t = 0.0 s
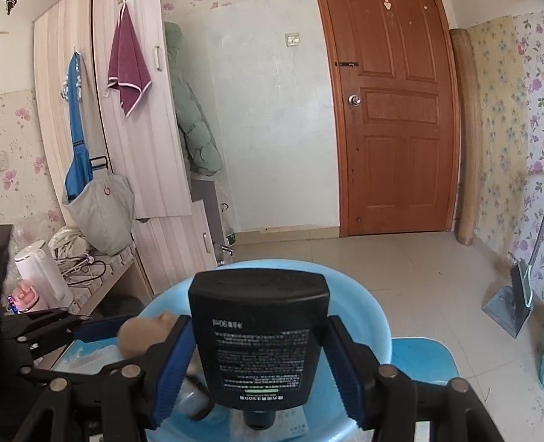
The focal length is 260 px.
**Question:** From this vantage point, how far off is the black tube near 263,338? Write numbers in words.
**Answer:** One hundred five millimetres.

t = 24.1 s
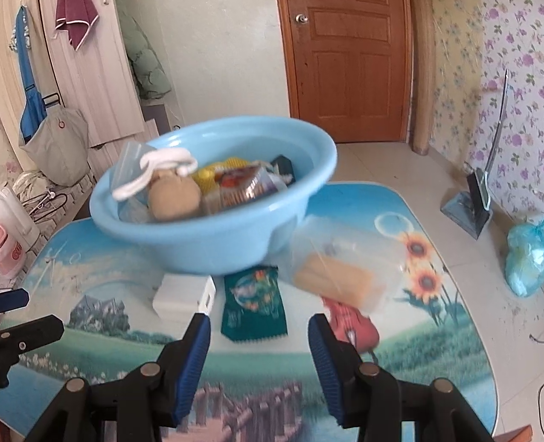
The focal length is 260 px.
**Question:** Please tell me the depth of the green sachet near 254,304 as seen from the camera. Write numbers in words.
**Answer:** Two hundred seven millimetres.

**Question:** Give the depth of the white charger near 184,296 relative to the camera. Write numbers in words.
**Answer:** Two hundred millimetres.

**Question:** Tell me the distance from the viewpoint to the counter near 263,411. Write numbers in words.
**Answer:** One hundred forty-four millimetres.

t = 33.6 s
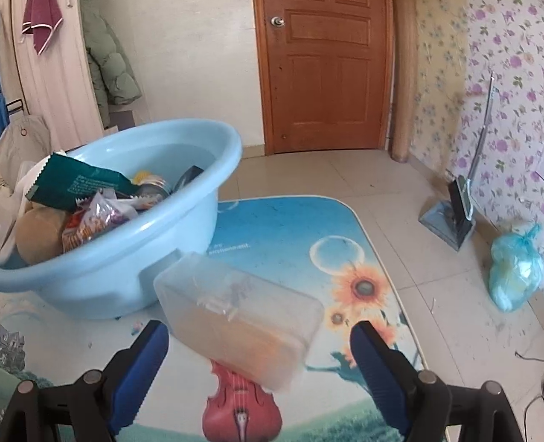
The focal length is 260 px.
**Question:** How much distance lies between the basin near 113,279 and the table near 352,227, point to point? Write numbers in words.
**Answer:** Two hundred fifteen millimetres.

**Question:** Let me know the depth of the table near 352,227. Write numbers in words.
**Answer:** Two hundred fifty-five millimetres.

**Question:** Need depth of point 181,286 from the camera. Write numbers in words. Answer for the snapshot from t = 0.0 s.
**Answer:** Two hundred ninety-five millimetres.

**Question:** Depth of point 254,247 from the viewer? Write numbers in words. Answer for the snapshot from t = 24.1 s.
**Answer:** Two hundred sixteen millimetres.

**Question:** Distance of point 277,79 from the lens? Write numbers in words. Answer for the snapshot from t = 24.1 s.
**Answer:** One thousand four hundred sixty-four millimetres.

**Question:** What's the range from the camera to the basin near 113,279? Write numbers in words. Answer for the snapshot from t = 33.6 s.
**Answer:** One hundred thirty-one millimetres.

